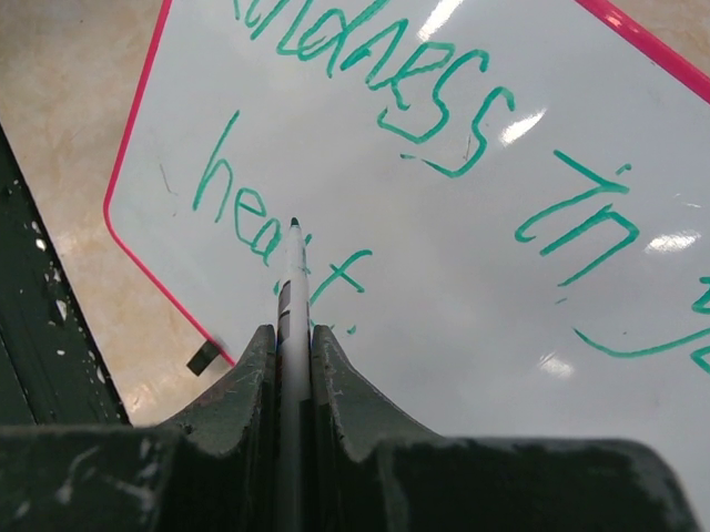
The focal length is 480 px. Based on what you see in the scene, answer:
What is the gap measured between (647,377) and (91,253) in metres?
0.40

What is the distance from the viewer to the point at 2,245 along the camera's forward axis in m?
0.38

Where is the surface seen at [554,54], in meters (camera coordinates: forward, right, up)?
(0.187, 0.074, 0.079)

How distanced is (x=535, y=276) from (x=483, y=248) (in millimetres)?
26

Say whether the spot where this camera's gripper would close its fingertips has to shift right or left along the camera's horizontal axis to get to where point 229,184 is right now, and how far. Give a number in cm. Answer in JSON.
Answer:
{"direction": "left", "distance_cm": 6.0}

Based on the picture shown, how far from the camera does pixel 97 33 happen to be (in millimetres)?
425

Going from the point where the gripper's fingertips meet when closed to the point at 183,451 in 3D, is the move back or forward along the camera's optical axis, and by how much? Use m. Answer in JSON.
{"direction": "back", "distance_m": 0.116}

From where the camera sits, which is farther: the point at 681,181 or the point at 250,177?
the point at 250,177

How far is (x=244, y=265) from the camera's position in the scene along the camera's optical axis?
308 millimetres

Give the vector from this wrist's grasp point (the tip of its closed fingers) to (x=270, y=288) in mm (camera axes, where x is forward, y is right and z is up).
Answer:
(158, -38, 7)

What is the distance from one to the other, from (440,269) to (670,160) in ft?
0.33

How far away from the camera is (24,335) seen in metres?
0.37

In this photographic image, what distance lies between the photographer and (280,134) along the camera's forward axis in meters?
0.26

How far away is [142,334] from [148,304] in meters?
0.03

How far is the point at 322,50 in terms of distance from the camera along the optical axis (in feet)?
0.75

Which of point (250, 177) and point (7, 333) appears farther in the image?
point (7, 333)

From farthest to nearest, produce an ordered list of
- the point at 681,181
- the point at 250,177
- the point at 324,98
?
the point at 250,177 > the point at 324,98 > the point at 681,181

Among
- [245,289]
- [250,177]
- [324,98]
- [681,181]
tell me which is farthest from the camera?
[245,289]

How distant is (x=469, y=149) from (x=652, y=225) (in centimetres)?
7.6

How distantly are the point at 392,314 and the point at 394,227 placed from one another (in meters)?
0.05

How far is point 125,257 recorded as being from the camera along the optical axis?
0.39m

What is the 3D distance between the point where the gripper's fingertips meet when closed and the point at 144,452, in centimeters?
11.7

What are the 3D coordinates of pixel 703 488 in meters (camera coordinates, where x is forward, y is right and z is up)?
(0.222, 0.152, -0.098)

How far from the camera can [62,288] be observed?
0.38 metres

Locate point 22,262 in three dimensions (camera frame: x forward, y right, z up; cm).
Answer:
(38.3, -28.4, 0.3)

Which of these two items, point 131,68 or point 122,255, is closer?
point 122,255

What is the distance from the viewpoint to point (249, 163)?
275 mm
